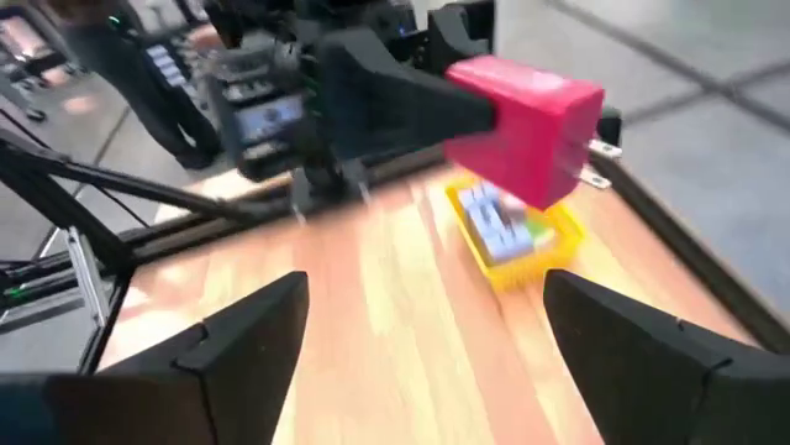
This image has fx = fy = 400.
(1) How far to the side of the end effector does the yellow tray at (512, 235) lie?
1. right 11.6 cm
2. left 11.6 cm
Solution: 1
(2) how far sideways is the red block at (525, 124) from the tool tip
1. left 3.6 cm
2. right 3.6 cm
Solution: 2
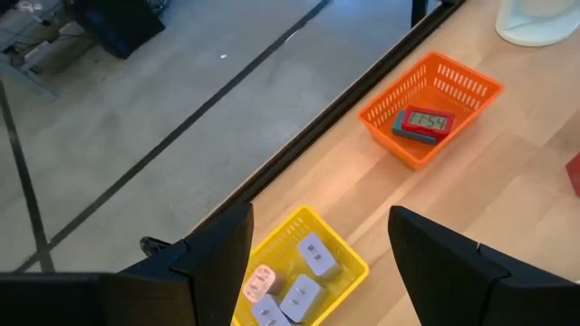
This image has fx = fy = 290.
(3) How far to the side of the end effector does the orange tray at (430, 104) lie?
1. left 19.9 cm
2. right 19.9 cm
Solution: 2
(4) how far sideways is the display from the tool tip
1. left 16.9 cm
2. right 16.9 cm
Solution: 2
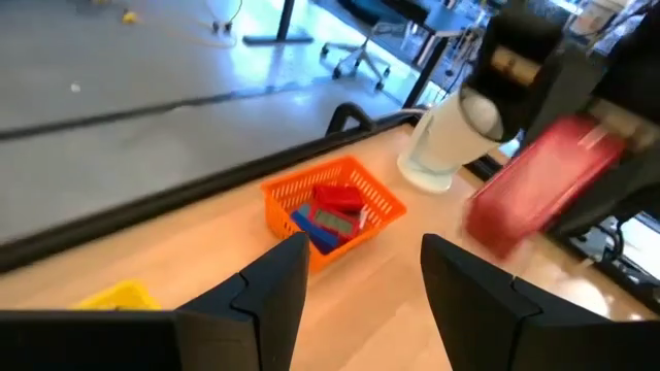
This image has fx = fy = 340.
(5) How far to the side of the end effector does the orange tray at (331, 206) lie?
Solution: Left 1.3 cm
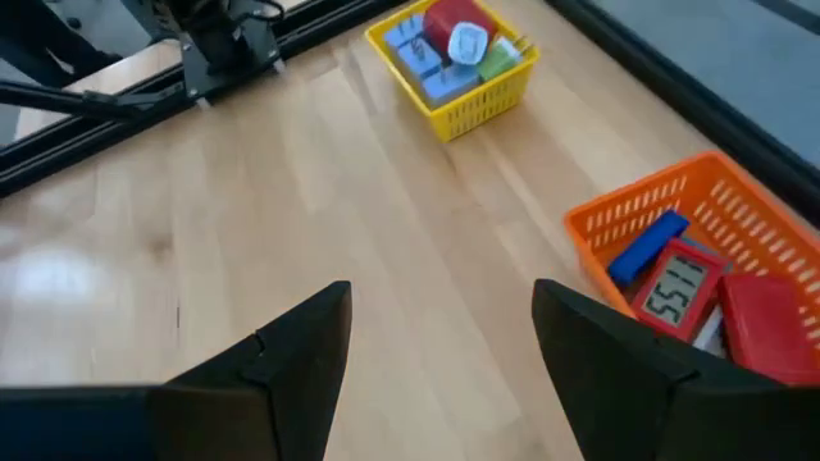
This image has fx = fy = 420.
(6) How far to the side of the end effector does the small digital clock at (675, 293) lie?
1. right 15.6 cm
2. left 15.6 cm
Solution: 1
